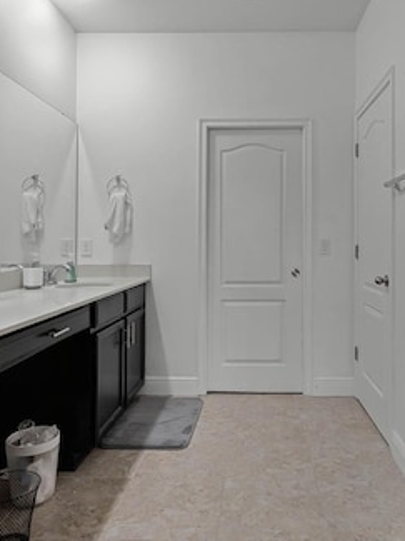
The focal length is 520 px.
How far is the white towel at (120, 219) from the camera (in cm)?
360.4
